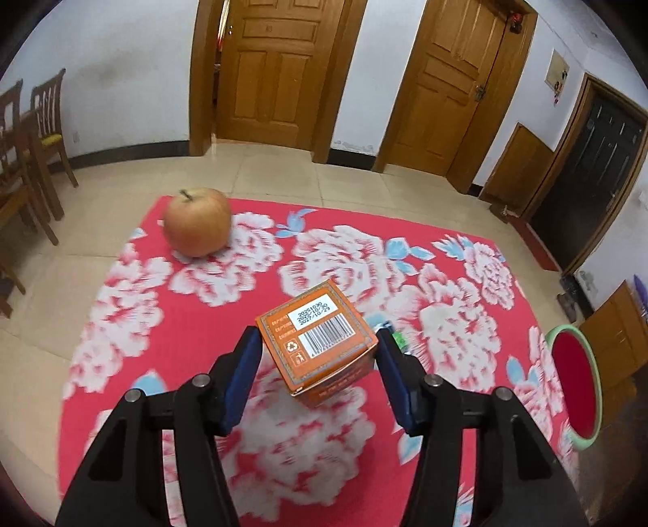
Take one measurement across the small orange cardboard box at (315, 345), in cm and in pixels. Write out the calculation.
Real size ≈ 4.4 cm
Edges: (277, 366), (364, 320)
Size in pixels = sqrt((364 - 277)^2 + (366 - 320)^2) = 98 px
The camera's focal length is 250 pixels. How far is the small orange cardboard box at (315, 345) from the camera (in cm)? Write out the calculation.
Distance from the camera = focal length * real size / size in pixels = 250 * 4.4 / 98 = 11.2 cm
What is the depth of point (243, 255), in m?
0.24
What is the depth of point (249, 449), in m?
0.13
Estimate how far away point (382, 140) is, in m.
1.57
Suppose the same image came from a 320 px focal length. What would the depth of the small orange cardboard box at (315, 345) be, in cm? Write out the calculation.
Distance from the camera = focal length * real size / size in pixels = 320 * 4.4 / 98 = 14.4 cm
